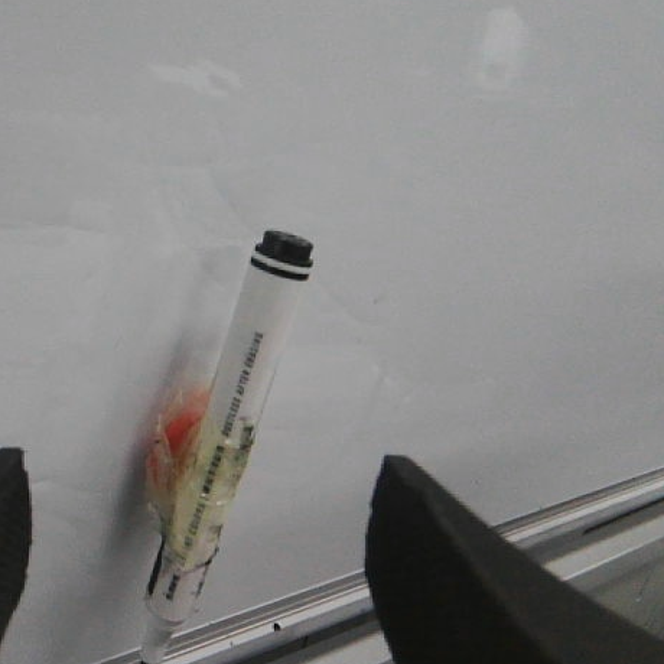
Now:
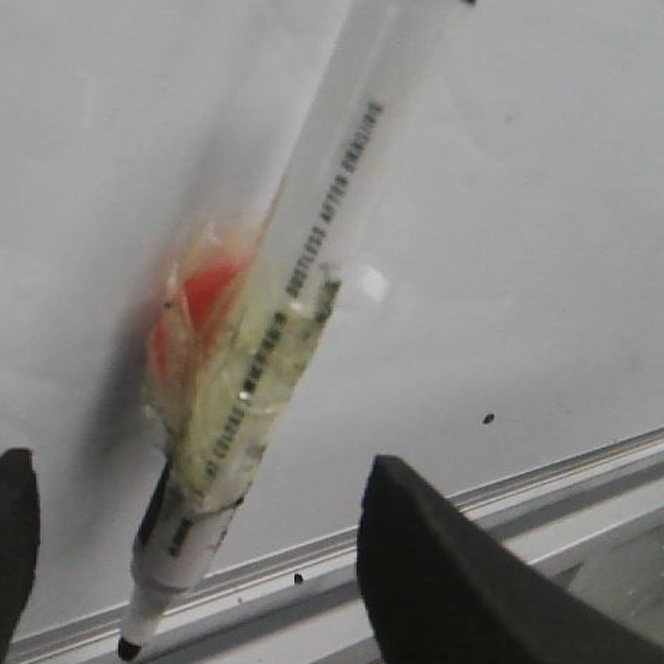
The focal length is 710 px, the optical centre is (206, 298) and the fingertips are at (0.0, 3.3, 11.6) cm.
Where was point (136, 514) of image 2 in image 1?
[146, 576]
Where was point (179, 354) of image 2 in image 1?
[165, 471]
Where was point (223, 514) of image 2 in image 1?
[198, 570]
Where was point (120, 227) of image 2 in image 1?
[125, 400]
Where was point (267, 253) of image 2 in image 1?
[210, 411]
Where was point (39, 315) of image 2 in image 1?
[80, 453]
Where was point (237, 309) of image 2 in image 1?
[196, 443]
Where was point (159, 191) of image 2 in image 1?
[147, 377]
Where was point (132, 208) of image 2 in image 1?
[131, 389]
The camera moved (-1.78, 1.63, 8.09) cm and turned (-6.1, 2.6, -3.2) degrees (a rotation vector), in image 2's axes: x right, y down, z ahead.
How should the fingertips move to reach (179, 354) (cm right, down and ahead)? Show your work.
Match in image 1: (165, 471)
Lens distortion: small
With the camera's turn undone = (165, 471) rotated by (6.1, -2.6, 3.2) degrees = (126, 390)
Disparity in x = 126 - 179 = -53 px
Pixels from centre = 126 - 206 = -80 px
Depth = (focal length * move right - pixels from centre * move ahead) / disparity = (710 * (-1.78) - (-80) * 8.09) / (-53) = (-1263.8 - (-647.2)) / (-53) = -616.6 / (-53) = 11.6 cm
Right of the camera = (x - centre x) * depth / focal length = (179 - 206) * 11.6 / 710 = -0.4 cm
Down from the camera = (y - centre y) * depth / focal length = (354 - 298) * 11.6 / 710 = 0.9 cm
From the fingertips = (right, down, depth) - fingertips = (-0.4, 0.9, 11.6) - (0.0, 3.3, 11.6) = (-0.4, -2.4, 0.0) cm
Between the fingers? no
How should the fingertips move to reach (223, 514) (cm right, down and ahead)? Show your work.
Match in image 1: (198, 570)
Lens distortion: small
With the camera's turn undone = (198, 570) rotated by (6.1, -2.6, 3.2) degrees = (154, 485)
Disparity in x = 154 - 223 = -69 px
Pixels from centre = 154 - 206 = -52 px
Depth = (focal length * move right - pixels from centre * move ahead) / disparity = (710 * (-1.78) - (-52) * 8.09) / (-69) = (-1263.8 - (-420.68)) / (-69) = -843.12 / (-69) = 12.2 cm
Right of the camera = (x - centre x) * depth / focal length = (223 - 206) * 12.2 / 710 = 0.3 cm
Down from the camera = (y - centre y) * depth / focal length = (514 - 298) * 12.2 / 710 = 3.7 cm
From the fingertips = (right, down, depth) - fingertips = (0.3, 3.7, 12.2) - (0.0, 3.3, 11.6) = (0.3, 0.4, 0.6) cm
Between the fingers? yes
